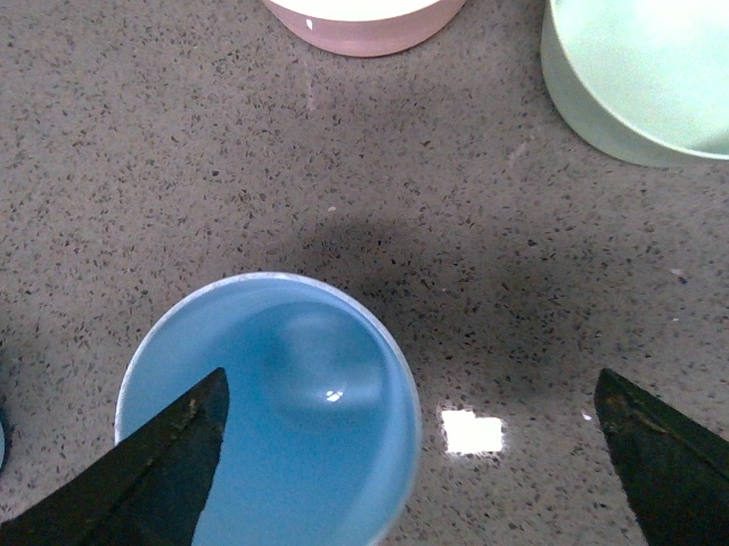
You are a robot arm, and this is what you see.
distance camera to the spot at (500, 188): 7.5 in
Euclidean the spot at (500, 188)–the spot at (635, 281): 2.6 in
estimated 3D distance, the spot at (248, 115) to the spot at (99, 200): 3.0 in
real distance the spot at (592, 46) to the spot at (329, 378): 6.9 in
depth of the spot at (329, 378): 7.4 in
